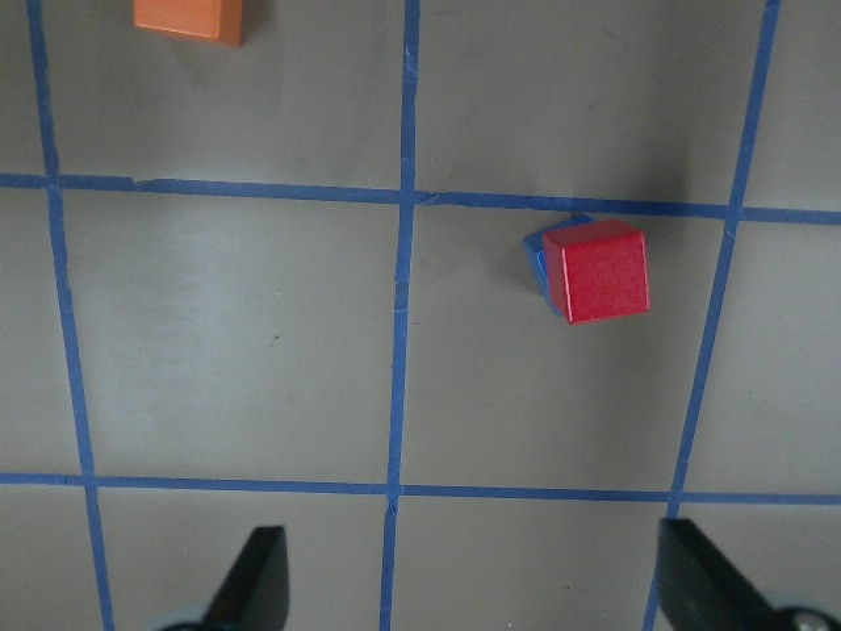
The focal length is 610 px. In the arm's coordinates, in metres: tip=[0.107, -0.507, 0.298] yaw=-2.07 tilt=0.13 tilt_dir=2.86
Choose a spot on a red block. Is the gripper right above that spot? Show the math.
Red block: pixel (597, 266)
Where the gripper would land: (428, 297)
Error right in the picture ≈ 0.094 m
Error up in the picture ≈ 0.038 m
Picture right, in the arm's axes = (cos(yaw), sin(yaw)) = (cos(-2.07), sin(-2.07)) = (-0.479, -0.878)
Picture up, in the arm's axes = (-sin(yaw), cos(yaw)) = (0.878, -0.479)
Move = error right × picture right + error up × picture up = 0.094 × (-0.479, -0.878) + 0.038 × (0.878, -0.479) = (-0.012, -0.101) m
Goal = tip + move = (0.107, -0.507) + (-0.012, -0.101) = (0.095, -0.608) m
Distance to move = √((-0.012)² + (-0.101)²) = 0.102 m
Lined up (within 0.02 m)? 0.102 ≥ 0.02, so no
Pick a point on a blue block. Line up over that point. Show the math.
Blue block: pixel (532, 243)
Where the gripper would land: (428, 297)
Error right in the picture ≈ 0.072 m
Error up in the picture ≈ 0.041 m
Picture right, in the arm's axes = (cos(yaw), sin(yaw)) = (cos(-2.07), sin(-2.07)) = (-0.479, -0.878)
Picture up, in the arm's axes = (-sin(yaw), cos(yaw)) = (0.878, -0.479)
Move = error right × picture right + error up × picture up = 0.072 × (-0.479, -0.878) + 0.041 × (0.878, -0.479) = (0.002, -0.083) m
Goal = tip + move = (0.107, -0.507) + (0.002, -0.083) = (0.109, -0.590) m
Distance to move = √(0.002² + (-0.083)²) = 0.083 m
Lined up to begin with (within 0.02 m)? 0.083 ≥ 0.02, so no
